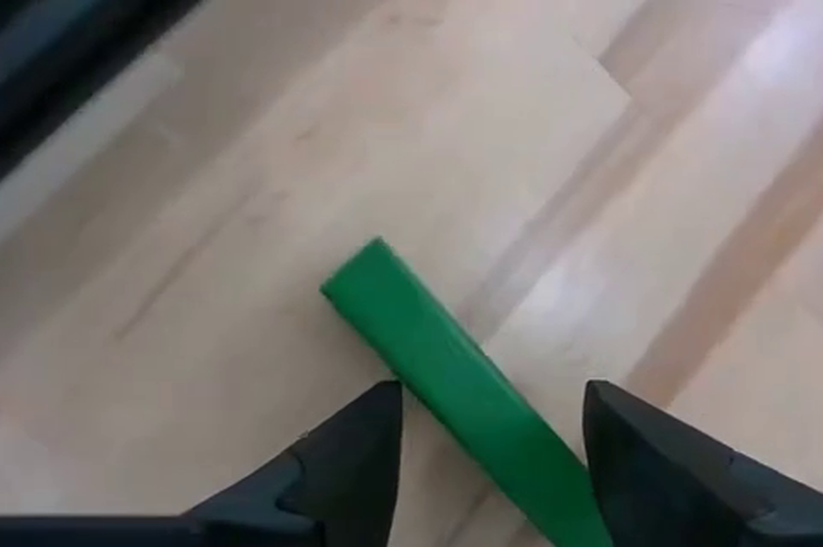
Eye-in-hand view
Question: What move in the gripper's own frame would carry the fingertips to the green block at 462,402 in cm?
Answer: 0.7 centimeters to the left, 0.1 centimeters up, 0.0 centimeters back

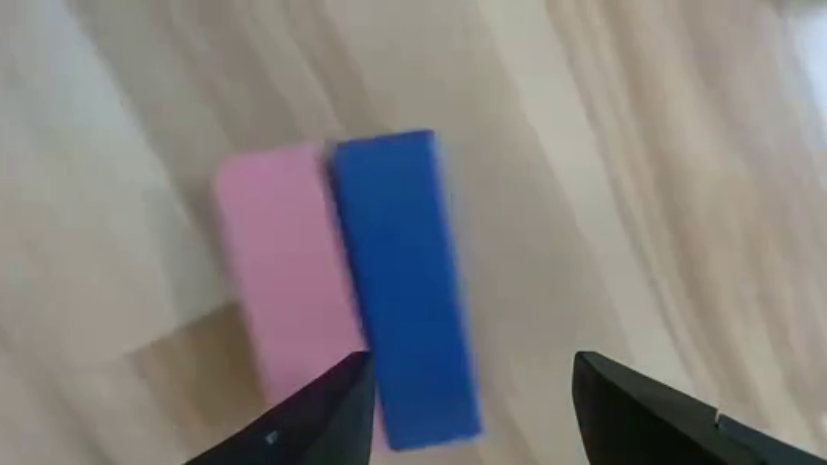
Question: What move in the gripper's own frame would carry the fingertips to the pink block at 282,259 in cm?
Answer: 4.5 centimeters to the left, 2.1 centimeters up, 1.3 centimeters forward

